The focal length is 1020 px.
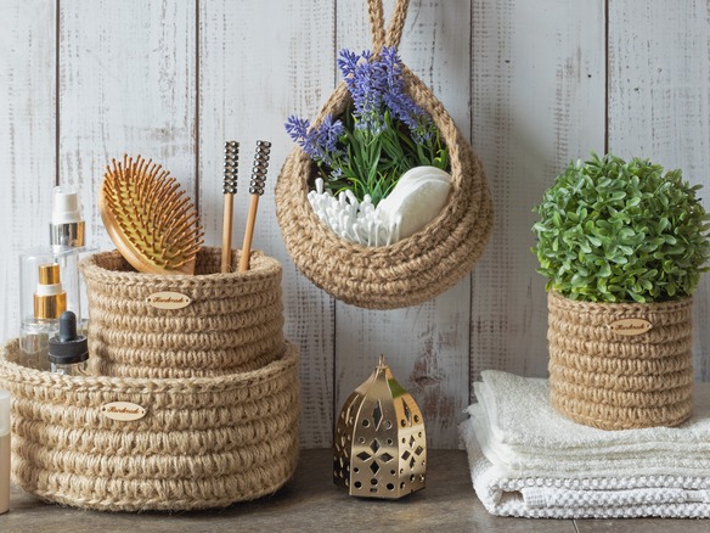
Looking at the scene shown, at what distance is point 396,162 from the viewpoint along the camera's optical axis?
1.02 metres

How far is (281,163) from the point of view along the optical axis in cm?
114

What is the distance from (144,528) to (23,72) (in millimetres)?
532

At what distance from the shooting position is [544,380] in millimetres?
1101

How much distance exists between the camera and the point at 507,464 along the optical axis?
3.11 feet

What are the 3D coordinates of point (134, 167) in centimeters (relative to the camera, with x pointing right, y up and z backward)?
(-22, 10, -103)

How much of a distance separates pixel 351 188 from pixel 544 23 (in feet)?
0.98

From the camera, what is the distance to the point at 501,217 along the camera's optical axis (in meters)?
1.14

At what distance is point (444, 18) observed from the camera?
3.68 feet

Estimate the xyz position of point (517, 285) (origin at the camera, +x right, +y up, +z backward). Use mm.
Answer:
(181, -21, -1145)

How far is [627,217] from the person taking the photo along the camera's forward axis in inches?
36.9

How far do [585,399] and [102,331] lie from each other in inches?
18.1

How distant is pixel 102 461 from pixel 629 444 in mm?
480

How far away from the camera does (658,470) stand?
37.2 inches

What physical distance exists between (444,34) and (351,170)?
0.21 metres

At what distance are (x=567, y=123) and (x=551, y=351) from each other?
27cm

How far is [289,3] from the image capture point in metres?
1.12

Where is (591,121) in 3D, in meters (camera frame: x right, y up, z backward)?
(0.26, 0.16, -1.13)
